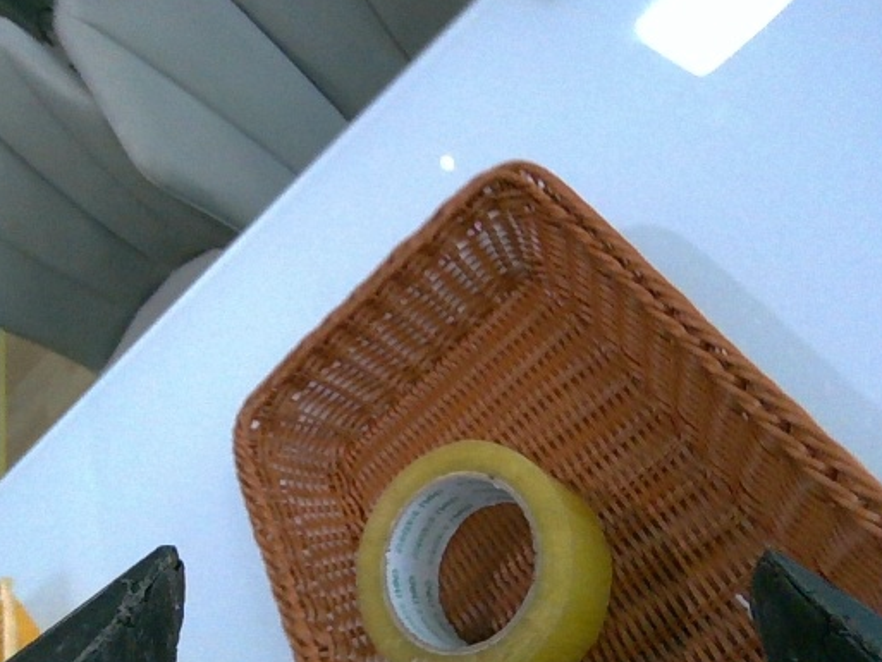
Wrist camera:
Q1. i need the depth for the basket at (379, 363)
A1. About 0.422 meters.

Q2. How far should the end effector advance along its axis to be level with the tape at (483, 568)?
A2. About 0.195 meters.

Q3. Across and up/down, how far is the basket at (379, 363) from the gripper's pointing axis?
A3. 0.028 meters left / 0.114 meters down.

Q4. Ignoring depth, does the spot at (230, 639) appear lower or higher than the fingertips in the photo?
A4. Lower.

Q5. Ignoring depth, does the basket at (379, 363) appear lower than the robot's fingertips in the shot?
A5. No.

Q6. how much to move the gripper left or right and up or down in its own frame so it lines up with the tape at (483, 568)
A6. 0.030 meters right / 0.180 meters down.

